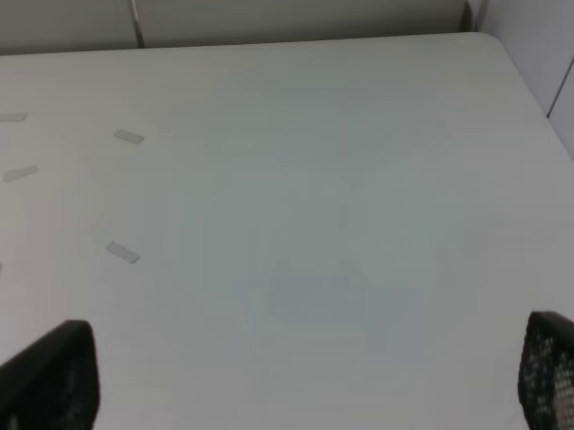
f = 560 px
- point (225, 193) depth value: 51.7 cm.
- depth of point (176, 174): 53.4 cm.
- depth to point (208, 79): 64.1 cm.
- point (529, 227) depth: 48.8 cm.
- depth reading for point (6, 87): 63.4 cm.
